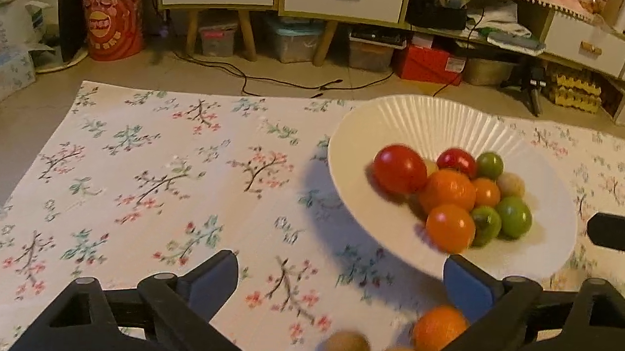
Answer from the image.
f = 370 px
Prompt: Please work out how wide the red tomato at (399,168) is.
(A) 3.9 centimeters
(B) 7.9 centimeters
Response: (A) 3.9 centimeters

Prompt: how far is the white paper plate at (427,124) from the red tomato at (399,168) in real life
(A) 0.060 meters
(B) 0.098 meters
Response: (B) 0.098 meters

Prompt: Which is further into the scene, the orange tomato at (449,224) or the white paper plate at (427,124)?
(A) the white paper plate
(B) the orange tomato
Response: (A) the white paper plate

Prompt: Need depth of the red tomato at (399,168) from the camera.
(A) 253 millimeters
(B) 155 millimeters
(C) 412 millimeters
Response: (A) 253 millimeters

